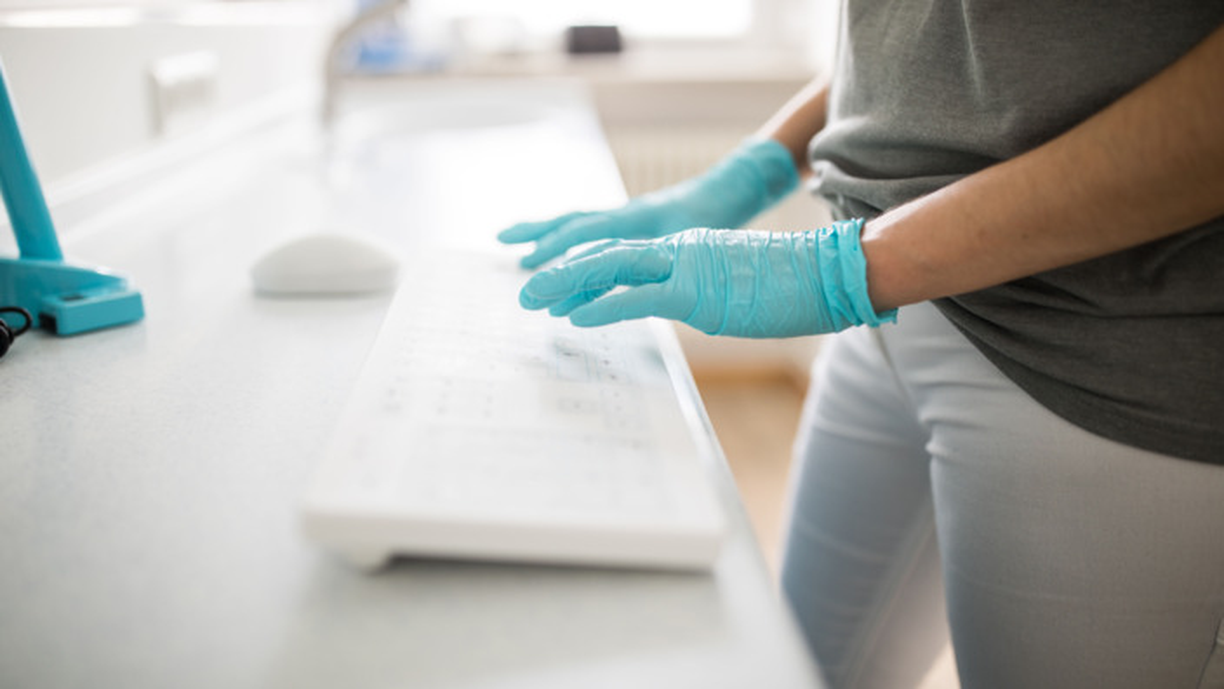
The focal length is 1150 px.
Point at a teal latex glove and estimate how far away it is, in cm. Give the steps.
Location: (717, 282)
Edge pixels: (525, 286), (866, 279)
Span in the image = √((866 − 525)² + (286 − 279)²) = 341 px
Actual span ≈ 20.2 cm
Depth = focal length × actual span / span in the image = 1150 × 20.2 / 341 = 68.1 cm
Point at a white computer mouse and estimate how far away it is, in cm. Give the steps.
Location: (325, 267)
Edge pixels: (251, 270), (399, 263)
Span in the image = √((399 − 251)² + (270 − 263)²) = 148 px
Actual span ≈ 10.2 cm
Depth = focal length × actual span / span in the image = 1150 × 10.2 / 148 = 79.3 cm
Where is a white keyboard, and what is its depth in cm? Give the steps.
Location: (512, 435)
Edge pixels: (348, 408), (706, 474)
Span in the image = √((706 − 348)² + (474 − 408)²) = 364 px
Actual span ≈ 16.4 cm
Depth = focal length × actual span / span in the image = 1150 × 16.4 / 364 = 51.8 cm
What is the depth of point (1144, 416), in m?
0.659
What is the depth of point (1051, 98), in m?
0.657
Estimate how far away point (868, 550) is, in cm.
92.6
